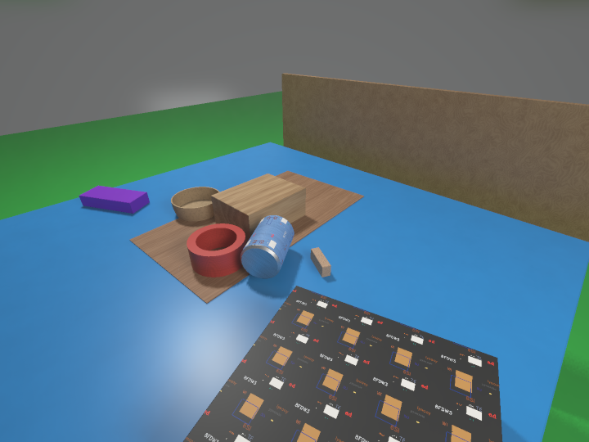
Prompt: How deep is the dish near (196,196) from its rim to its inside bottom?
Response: 3 centimeters.

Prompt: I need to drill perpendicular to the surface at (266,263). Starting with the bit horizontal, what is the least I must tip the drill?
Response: 0°.

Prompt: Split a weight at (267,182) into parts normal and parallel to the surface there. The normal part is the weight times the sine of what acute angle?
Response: 90°.

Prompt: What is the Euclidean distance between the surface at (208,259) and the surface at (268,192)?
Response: 22 centimeters.

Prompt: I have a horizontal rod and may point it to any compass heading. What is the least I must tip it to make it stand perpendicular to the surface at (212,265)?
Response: 0°.

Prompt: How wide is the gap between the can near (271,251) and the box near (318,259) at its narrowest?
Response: 4 centimeters.

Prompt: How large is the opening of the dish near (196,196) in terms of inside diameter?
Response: 11 centimeters.

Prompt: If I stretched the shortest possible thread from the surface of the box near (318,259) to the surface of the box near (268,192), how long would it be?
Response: 12 centimeters.

